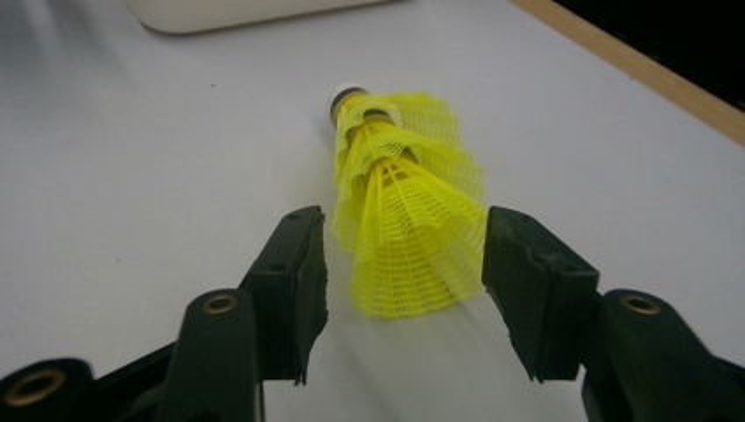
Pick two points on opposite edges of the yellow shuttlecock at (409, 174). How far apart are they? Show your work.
Physical span ≈ 10.0 cm
Edge pixels: (409, 94), (409, 315)
Span in pixels = 315 − 94 = 221 px
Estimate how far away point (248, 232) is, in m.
0.178
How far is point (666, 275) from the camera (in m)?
0.194
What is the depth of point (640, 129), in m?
0.268
